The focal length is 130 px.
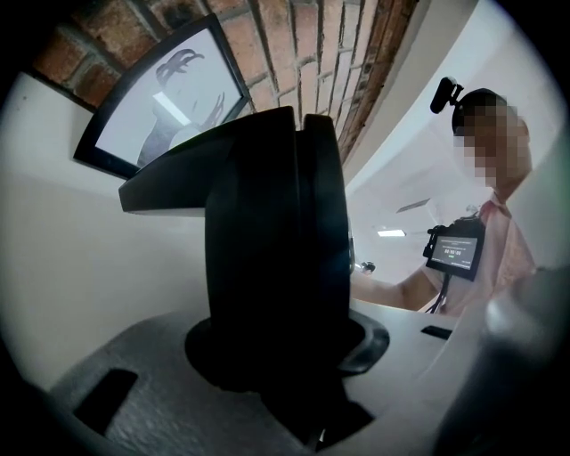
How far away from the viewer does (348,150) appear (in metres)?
0.739

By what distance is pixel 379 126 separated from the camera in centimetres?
42.8

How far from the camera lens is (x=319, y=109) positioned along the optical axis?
0.306 metres

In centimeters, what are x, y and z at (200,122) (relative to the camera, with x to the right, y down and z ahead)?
(-11.0, -13.4, 12.9)

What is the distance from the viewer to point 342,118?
0.401m

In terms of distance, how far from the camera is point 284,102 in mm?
234

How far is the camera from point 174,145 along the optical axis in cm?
11.4

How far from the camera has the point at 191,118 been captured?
11.6 cm

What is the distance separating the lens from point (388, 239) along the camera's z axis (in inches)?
127.47

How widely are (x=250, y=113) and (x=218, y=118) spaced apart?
0.331ft

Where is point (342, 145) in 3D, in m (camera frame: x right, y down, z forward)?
(0.304, -0.441, 0.633)

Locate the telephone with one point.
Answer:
(275, 231)

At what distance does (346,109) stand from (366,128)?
0.779ft
